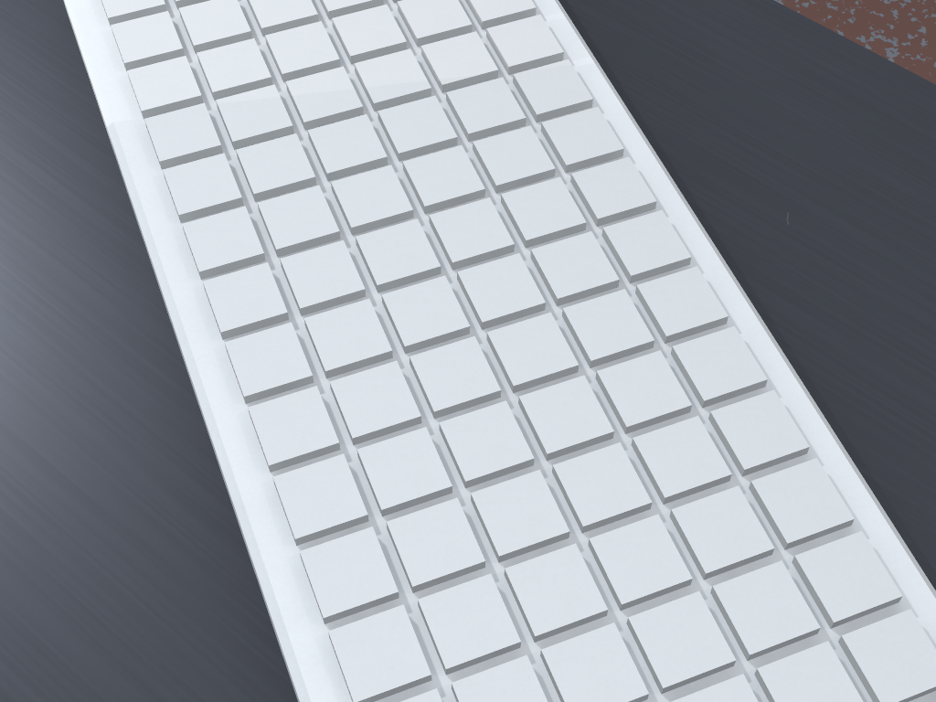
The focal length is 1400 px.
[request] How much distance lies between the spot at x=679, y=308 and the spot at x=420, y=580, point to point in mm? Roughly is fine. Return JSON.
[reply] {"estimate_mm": 91}
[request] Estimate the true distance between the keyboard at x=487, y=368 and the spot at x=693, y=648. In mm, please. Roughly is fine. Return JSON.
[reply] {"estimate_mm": 78}
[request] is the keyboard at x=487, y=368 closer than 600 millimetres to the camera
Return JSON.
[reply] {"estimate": true}
